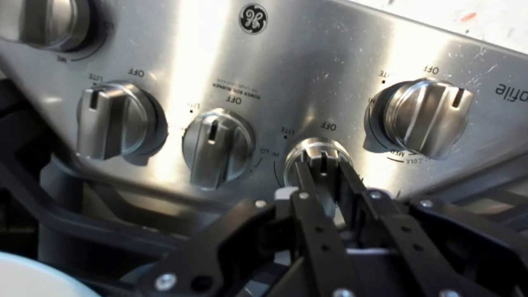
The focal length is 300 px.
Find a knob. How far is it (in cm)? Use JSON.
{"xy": [219, 138], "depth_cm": 15.6}
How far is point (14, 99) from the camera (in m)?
0.191
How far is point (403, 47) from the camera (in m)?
0.178
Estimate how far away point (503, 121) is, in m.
0.188
